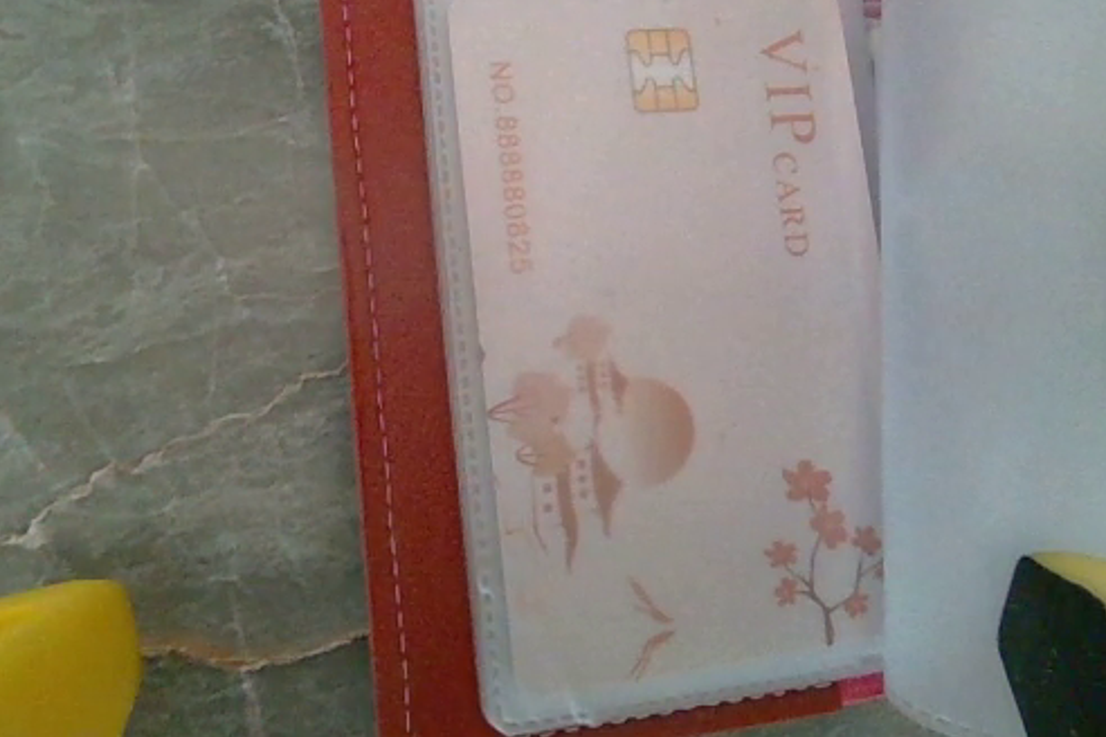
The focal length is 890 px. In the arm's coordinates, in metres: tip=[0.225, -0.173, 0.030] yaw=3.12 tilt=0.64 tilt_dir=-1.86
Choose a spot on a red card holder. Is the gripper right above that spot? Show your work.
Red card holder: pixel (434, 733)
Where the gripper would land: (551, 587)
Offset right in the image ≈ -0.013 m
Offset up in the image ≈ -0.017 m
Image right, in the arm's axes = (cos(yaw), sin(yaw)) = (cos(3.12), sin(3.12)) = (-1.000, 0.022)
Image up, in the arm's axes = (-sin(yaw), cos(yaw)) = (-0.022, -1.000)
Move = offset right * image right + offset up * image up = -0.013 * (-1.000, 0.022) + (-0.017) * (-0.022, -1.000) = (0.013, 0.017) m
New position = tip + move = (0.225, -0.173) + (0.013, 0.017) = (0.238, -0.156) m
Distance to move = sqrt(0.013^2 + 0.017^2) = 0.021 m
Lined up (within 0.02 m)? 0.021 >= 0.02, so no
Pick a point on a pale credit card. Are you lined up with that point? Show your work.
Pale credit card: pixel (653, 205)
Where the gripper would land: (551, 587)
Offset right in the image ≈ 0.014 m
Offset up in the image ≈ 0.045 m
Image right, in the arm's axes = (cos(yaw), sin(yaw)) = (cos(3.12), sin(3.12)) = (-1.000, 0.022)
Image up, in the arm's axes = (-sin(yaw), cos(yaw)) = (-0.022, -1.000)
Move = offset right * image right + offset up * image up = 0.014 * (-1.000, 0.022) + 0.045 * (-0.022, -1.000) = (-0.015, -0.045) m
New position = tip + move = (0.225, -0.173) + (-0.015, -0.045) = (0.210, -0.218) m
Distance to move = sqrt((-0.015)^2 + (-0.045)^2) = 0.047 m
Lined up (within 0.02 m)? 0.047 >= 0.02, so no
